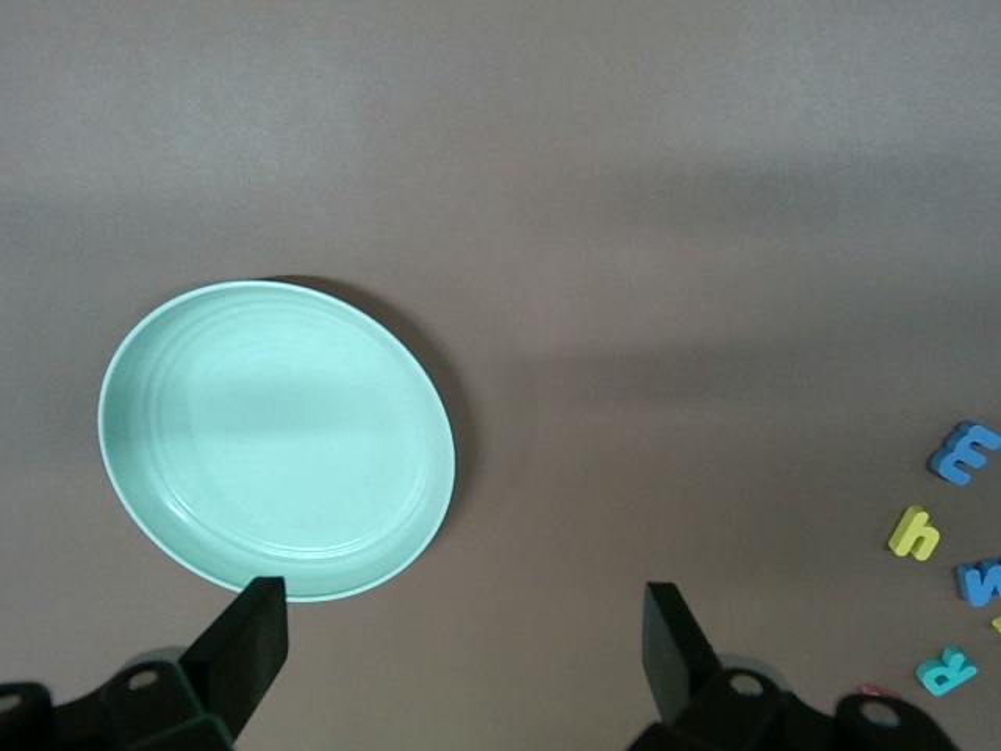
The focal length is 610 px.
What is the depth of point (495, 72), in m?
0.297
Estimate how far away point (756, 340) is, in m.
0.343
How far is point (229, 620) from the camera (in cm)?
12.7
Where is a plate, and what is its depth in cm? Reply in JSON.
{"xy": [276, 434], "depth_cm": 36.1}
